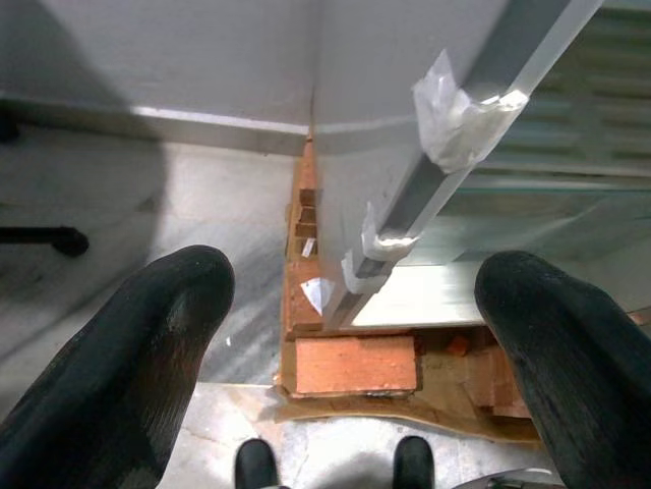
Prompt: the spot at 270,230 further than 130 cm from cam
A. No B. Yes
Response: A

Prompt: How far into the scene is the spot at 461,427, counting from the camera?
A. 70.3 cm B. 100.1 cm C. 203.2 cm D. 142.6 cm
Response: A

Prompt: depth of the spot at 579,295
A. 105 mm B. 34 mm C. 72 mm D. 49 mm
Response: C

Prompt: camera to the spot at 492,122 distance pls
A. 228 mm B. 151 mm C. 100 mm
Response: B

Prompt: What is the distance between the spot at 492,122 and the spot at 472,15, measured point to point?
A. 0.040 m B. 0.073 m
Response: A

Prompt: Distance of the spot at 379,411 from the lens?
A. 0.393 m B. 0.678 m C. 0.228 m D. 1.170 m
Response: B

